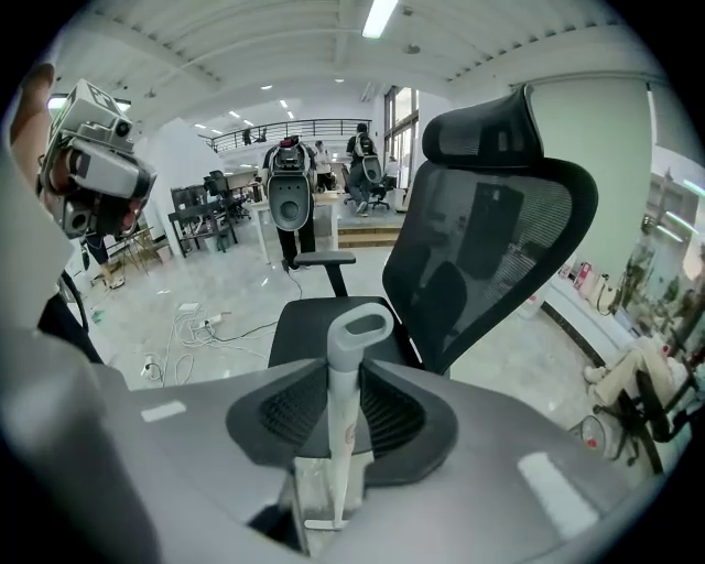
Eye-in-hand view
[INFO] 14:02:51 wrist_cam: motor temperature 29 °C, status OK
Input: Which is closest to the camera between the spot at x=440, y=208 and the spot at x=270, y=288?
Output: The spot at x=440, y=208 is closest.
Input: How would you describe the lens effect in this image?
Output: Strong fisheye distortion with dark corners
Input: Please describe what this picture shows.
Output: A fisheye view of a bright, white-walled office with a gripper around a pale looped-handle tool in front, a black mesh office chair behind it, and people wearing equipment in the background.
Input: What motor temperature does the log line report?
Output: 29 °C
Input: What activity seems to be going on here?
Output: A gripper appears to be holding a light-coloured tool with a looped handle.
Input: If I'm looking through this camera, how far away is the spot at x=440, y=296 in cm?
Output: That's 38 cm.
Input: Let me check the distance from the spot at x=213, y=291 to the black office chair @ x=485, y=255. Give it in cm.
Output: Somewhere around 235 cm.
Input: Tell me how far into the scene the black office chair @ x=485, y=255 sits, measured from the camera. Give it in cm.
Output: Estimated at 27 cm.
